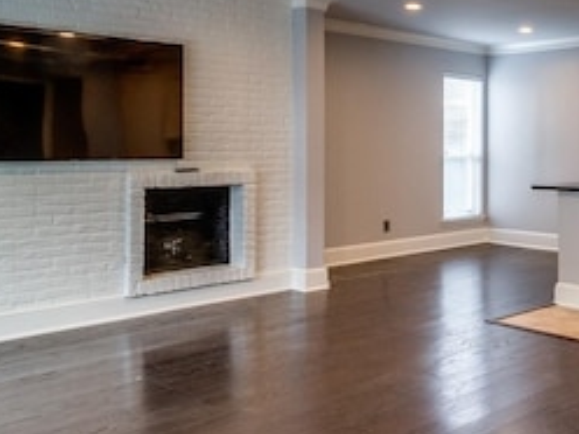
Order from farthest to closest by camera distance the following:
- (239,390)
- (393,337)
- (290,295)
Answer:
(290,295)
(393,337)
(239,390)

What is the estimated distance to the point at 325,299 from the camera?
6.05 m

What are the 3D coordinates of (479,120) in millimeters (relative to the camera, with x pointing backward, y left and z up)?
(-8951, -2392, 1214)

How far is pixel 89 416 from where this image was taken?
3744 millimetres

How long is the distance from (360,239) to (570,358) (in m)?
4.00

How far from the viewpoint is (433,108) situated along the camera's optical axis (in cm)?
832

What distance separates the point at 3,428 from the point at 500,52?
6982 mm

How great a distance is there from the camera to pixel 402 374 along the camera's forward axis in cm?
398

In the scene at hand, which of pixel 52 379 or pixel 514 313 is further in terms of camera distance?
pixel 514 313

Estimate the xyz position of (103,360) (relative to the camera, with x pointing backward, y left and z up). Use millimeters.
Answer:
(-4689, 999, -810)

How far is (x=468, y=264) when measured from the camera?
7.44 metres

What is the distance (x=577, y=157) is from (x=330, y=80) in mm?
3035

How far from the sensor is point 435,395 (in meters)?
3.61

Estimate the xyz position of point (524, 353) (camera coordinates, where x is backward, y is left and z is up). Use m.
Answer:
(-4.21, -1.38, -0.81)

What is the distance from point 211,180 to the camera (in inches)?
236

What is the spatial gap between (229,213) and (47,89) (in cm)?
168

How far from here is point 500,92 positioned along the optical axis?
28.8ft

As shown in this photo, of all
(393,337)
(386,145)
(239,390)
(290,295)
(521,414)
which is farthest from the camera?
(386,145)

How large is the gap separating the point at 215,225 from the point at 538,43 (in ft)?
14.7

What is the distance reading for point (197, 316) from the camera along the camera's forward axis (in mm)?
5717

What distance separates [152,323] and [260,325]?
2.51 feet

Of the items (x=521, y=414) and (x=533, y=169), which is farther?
(x=533, y=169)
